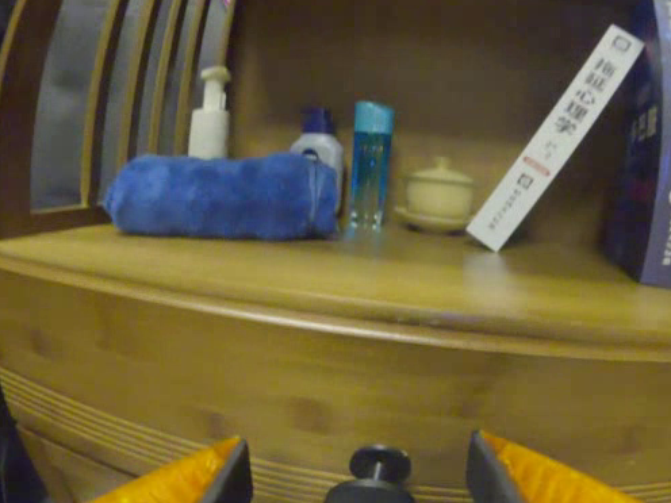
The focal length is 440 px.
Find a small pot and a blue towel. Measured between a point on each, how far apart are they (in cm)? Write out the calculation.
Small pot: pixel (441, 188), depth ≈ 40.9 cm
Blue towel: pixel (261, 198), depth ≈ 30.0 cm
Offset in the image plane ≈ 14.8 cm
Depth offset = 40.9 - 30.0 = 10.9 cm
Straight-line distance = √(offset in the image plane² + depth offset²) = √(14.8² + 10.9²) = 18.4 cm
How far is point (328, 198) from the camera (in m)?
0.328
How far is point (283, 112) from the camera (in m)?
0.518
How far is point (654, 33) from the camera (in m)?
0.237
